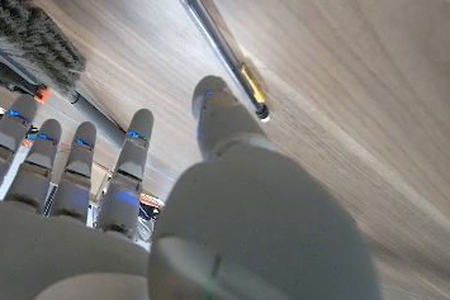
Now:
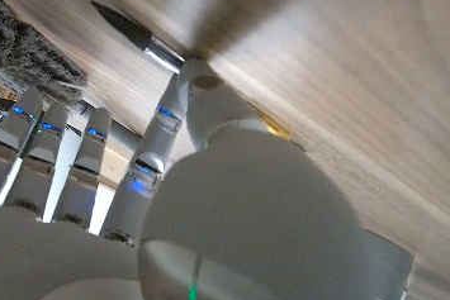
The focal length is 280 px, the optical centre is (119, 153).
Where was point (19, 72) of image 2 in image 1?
[30, 49]
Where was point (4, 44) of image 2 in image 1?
[19, 22]
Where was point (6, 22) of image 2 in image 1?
[23, 3]
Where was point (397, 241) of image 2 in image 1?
[342, 204]
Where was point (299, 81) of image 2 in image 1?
[269, 37]
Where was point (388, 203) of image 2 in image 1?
[333, 157]
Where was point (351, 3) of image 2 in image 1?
out of view
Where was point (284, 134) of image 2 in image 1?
[255, 95]
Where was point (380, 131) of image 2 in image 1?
[325, 76]
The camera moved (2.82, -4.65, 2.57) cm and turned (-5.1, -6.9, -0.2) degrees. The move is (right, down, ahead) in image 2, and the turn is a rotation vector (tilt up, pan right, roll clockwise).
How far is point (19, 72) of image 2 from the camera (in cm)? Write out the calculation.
In image 1: (30, 49)
Lens distortion: small, but non-square pixels can throw off triangulation
Depth ≈ 21.0 cm
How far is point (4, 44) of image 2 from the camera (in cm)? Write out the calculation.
In image 1: (19, 22)
Lens distortion: small, but non-square pixels can throw off triangulation
Depth ≈ 19.7 cm
